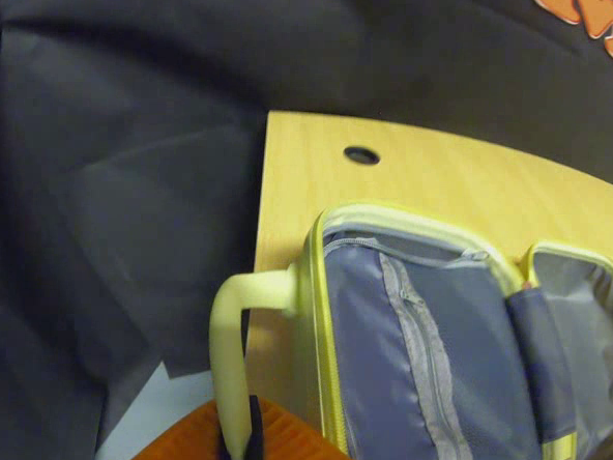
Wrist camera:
Of the pale green suitcase at <467, 370> and the surface at <136, 350>, the lower depth value goes to the pale green suitcase at <467, 370>.
In camera coordinates, the surface at <179, 102> has a depth of 47.6 cm.
The camera sees the surface at <220, 185> at a depth of 59.3 cm.
Looking through the camera, the surface at <377, 350> is about 20.9 cm away.
The surface at <57, 96> lies at roughly 35.9 cm from the camera.
From the lens, the surface at <178, 107> is about 48.1 cm away.
The camera sees the surface at <446, 318> at a depth of 24.4 cm.
